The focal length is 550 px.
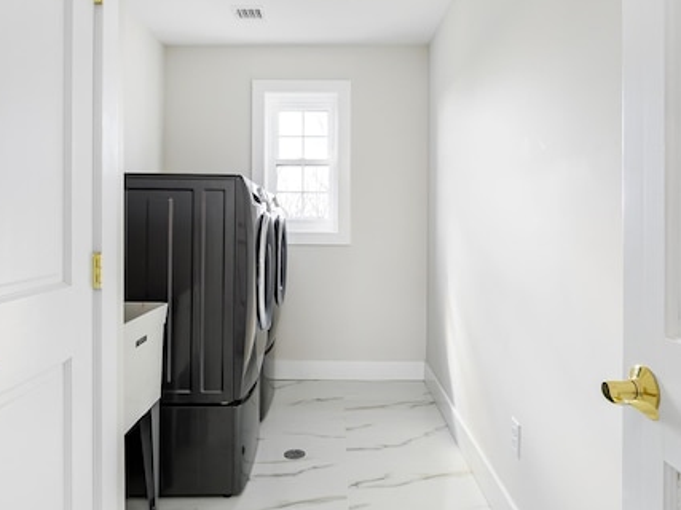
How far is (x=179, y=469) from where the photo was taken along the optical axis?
2.26m

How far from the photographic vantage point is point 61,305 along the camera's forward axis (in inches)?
47.0

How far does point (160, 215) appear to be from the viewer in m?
2.19

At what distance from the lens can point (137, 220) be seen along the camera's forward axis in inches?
85.9

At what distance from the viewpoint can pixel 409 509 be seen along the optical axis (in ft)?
7.22

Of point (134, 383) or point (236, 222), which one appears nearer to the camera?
point (134, 383)

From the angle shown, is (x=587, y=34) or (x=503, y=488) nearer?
(x=587, y=34)

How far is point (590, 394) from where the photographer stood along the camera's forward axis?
1.42m

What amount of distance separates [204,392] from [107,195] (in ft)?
3.65

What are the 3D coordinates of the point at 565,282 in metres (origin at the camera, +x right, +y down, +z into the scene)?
(0.64, 0.08, 1.58)

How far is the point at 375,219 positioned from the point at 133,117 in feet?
5.82

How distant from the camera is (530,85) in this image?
1865 mm

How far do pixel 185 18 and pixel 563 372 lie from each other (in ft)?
10.0

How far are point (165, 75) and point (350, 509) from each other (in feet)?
10.5

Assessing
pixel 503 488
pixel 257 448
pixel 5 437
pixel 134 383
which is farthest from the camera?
pixel 257 448

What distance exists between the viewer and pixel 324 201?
13.5ft

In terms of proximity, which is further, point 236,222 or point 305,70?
point 305,70

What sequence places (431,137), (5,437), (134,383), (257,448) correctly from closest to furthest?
(5,437), (134,383), (257,448), (431,137)

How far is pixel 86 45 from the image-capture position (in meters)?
1.28

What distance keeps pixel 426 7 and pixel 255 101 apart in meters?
1.38

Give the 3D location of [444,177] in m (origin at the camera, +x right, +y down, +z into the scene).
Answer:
(0.64, -0.48, 3.38)

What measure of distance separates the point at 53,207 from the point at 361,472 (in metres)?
1.87

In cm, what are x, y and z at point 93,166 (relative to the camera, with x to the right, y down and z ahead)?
(-60, -21, 132)
